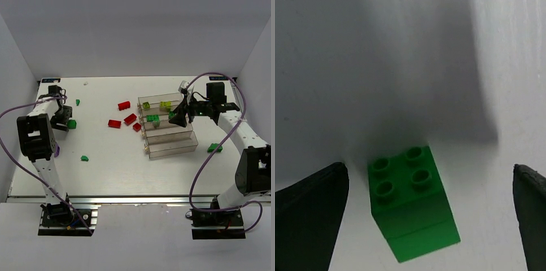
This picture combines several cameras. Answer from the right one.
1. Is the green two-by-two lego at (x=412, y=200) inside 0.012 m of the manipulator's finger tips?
No
